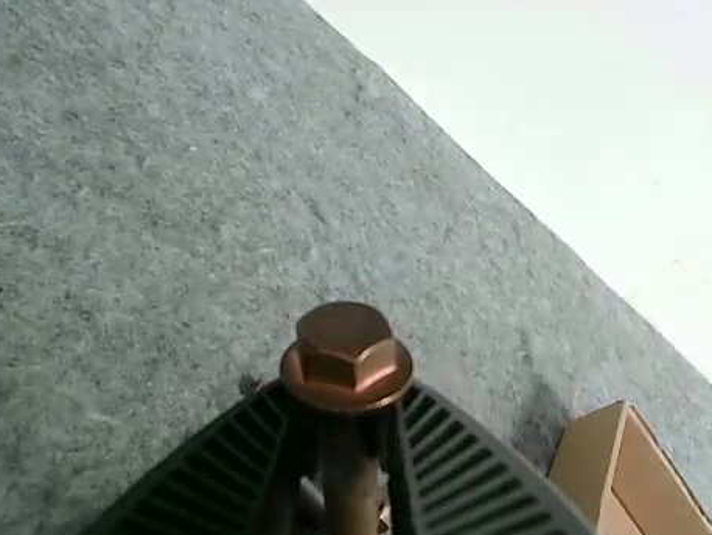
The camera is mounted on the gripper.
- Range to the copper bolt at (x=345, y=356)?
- Around 11.2 cm
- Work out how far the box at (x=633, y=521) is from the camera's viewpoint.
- Around 43.4 cm
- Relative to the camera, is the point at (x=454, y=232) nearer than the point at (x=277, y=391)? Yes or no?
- No
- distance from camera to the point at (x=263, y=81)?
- Around 38.8 cm
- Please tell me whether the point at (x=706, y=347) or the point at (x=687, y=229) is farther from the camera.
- The point at (x=706, y=347)
